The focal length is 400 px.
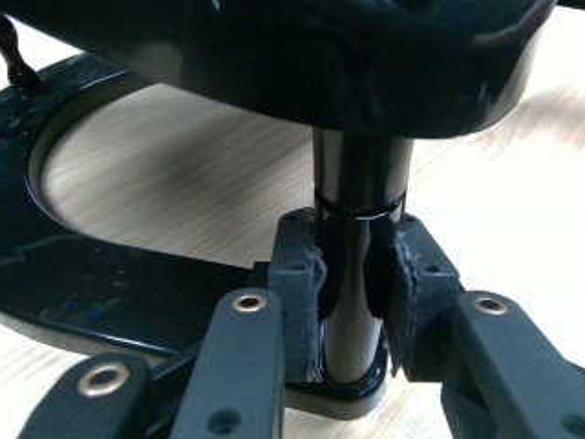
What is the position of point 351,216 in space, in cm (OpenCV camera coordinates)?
(1.2, -0.1, 7.6)

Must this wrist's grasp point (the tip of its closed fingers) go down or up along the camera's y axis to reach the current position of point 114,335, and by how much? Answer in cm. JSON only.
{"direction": "down", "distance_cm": 2.2}

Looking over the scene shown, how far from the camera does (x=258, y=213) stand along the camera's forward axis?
0.180 m

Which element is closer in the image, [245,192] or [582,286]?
[582,286]

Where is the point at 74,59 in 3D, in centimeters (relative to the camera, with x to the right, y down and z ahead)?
(-14.3, -10.5, 26.2)

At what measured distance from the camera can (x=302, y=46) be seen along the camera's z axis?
0.050m

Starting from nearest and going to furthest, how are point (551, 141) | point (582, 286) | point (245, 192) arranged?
1. point (582, 286)
2. point (245, 192)
3. point (551, 141)

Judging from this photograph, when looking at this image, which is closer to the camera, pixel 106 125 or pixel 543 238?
pixel 543 238

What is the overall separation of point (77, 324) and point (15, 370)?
0.163ft

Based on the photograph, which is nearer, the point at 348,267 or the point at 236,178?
the point at 348,267

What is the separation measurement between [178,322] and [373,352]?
5.1 cm

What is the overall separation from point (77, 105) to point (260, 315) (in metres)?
0.221

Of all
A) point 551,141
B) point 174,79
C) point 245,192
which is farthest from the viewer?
point 551,141

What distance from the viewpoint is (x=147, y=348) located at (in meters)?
0.098

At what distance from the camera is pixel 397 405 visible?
100 mm

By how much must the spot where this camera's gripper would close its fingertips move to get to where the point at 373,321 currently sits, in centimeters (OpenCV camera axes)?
(0.4, 1.6, -2.5)

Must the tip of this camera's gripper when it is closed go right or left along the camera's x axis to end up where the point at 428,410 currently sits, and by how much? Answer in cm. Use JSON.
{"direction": "right", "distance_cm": 2.6}

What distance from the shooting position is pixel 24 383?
12.7cm

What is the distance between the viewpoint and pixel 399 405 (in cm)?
10.0

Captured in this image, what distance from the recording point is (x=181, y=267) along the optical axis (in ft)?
0.423

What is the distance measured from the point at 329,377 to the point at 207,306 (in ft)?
0.130

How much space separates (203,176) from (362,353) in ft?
0.446

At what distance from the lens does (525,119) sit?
0.229 meters

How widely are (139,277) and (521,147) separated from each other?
20.0 cm

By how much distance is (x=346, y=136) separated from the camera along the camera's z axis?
0.067m

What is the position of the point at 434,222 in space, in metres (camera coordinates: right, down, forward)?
(0.062, 0.001, 0.171)

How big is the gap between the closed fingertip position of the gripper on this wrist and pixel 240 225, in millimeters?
72
